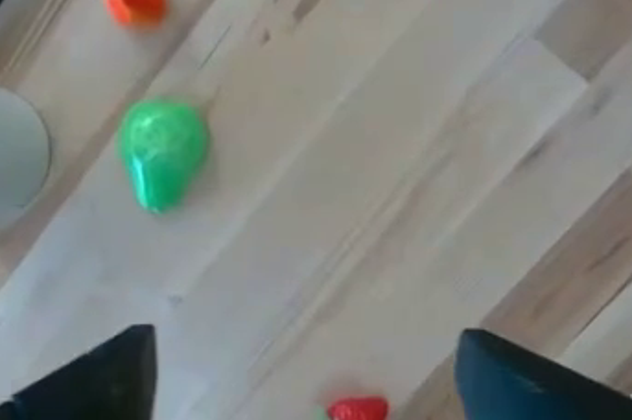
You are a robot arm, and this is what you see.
Going by the photo, to move the green fruit seen at (163, 137) to where the red toy strawberry seen at (351, 419) is, would you go right or left?

Right

Given a 6 centimetres finger opening, is the green fruit seen at (163, 137) narrow enough?

Yes

For moving the green fruit seen at (163, 137) to the red toy strawberry seen at (351, 419), state the direction in the image: up or down.

Down

